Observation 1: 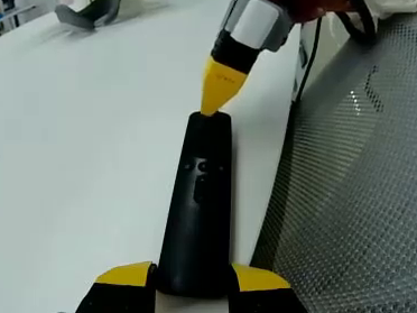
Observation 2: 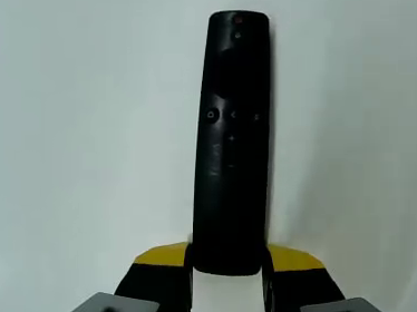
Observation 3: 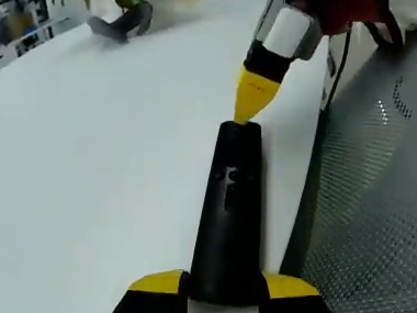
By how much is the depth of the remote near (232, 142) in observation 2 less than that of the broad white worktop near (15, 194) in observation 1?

44 millimetres

